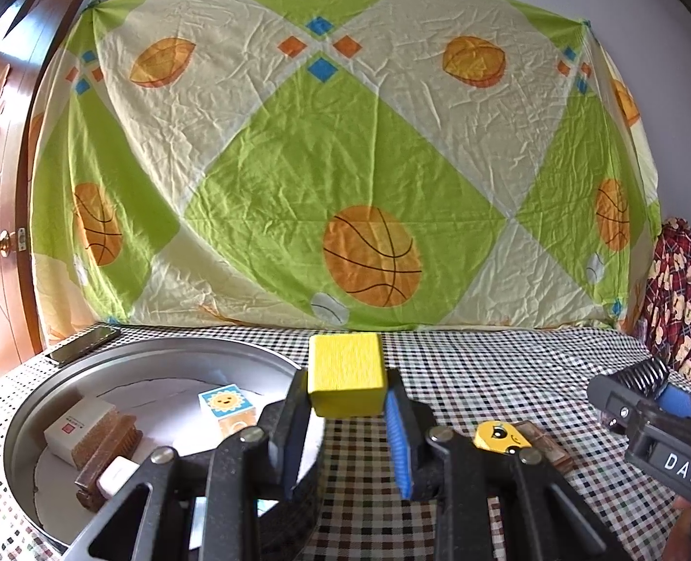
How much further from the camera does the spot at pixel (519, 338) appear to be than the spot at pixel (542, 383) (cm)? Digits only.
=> 14.3
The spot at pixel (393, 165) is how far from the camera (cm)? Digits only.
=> 42.7
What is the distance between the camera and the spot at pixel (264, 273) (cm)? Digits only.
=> 46.7
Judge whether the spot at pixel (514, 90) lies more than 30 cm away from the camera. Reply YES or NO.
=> YES
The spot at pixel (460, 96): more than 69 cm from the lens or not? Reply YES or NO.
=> NO
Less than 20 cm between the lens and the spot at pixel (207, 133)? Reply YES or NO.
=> NO
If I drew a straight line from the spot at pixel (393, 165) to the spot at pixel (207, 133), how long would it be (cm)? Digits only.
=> 29.8
